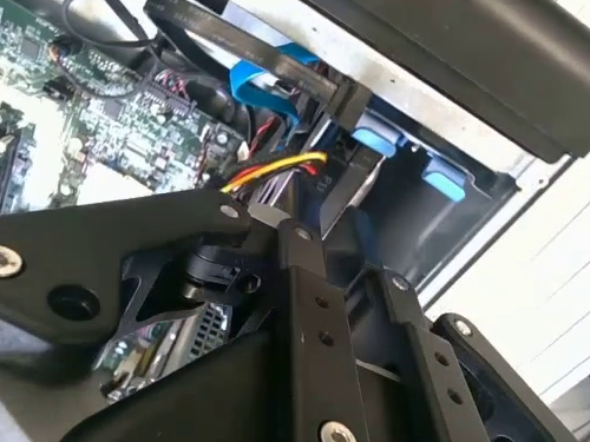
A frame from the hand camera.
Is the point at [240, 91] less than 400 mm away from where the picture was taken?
Yes.
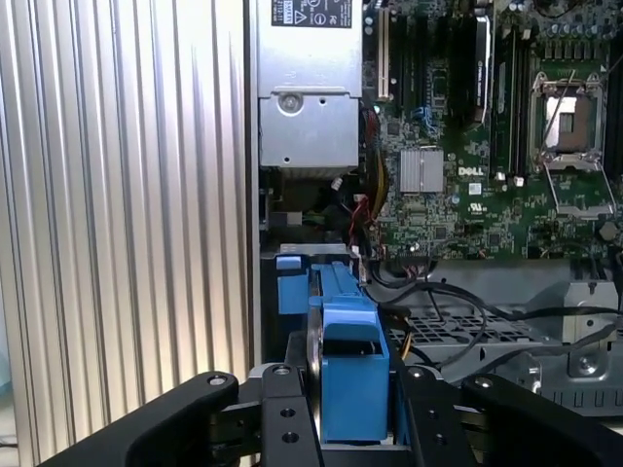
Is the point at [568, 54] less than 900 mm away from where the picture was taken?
Yes.
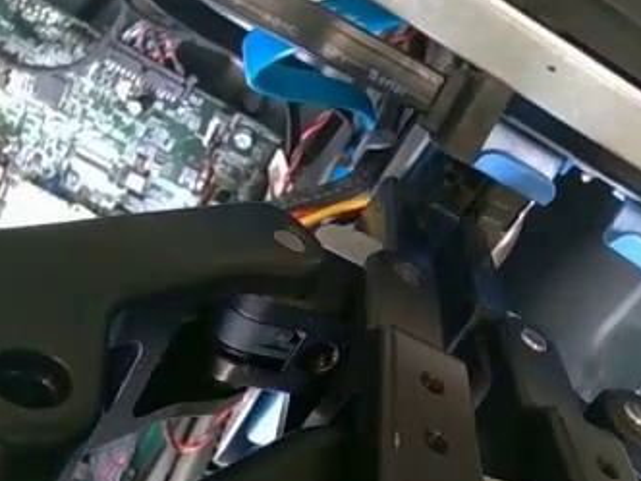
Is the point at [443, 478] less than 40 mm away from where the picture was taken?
No.
